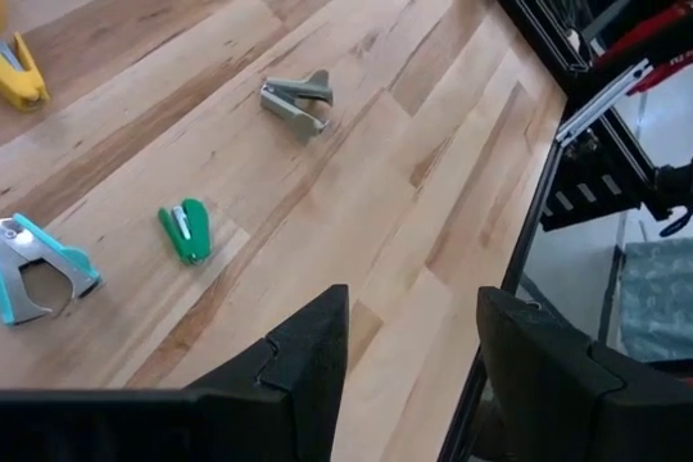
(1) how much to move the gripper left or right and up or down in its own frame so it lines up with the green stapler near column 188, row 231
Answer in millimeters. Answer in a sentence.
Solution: The alignment correction needed for the green stapler near column 188, row 231 in the tool frame is 128 millimeters to the left and 31 millimeters down.
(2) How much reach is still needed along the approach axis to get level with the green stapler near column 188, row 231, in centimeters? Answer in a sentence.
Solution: The axial distance from the jaws to the green stapler near column 188, row 231 is 14.8 centimeters.
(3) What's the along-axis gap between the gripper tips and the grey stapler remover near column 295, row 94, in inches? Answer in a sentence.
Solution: Counting only the direction the gripper points, the grey stapler remover near column 295, row 94 is ahead of the jaw tips by 9.9 inches.
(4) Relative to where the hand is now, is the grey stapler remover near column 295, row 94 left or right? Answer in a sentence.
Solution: From the hand's current position, the grey stapler remover near column 295, row 94 is to the left.
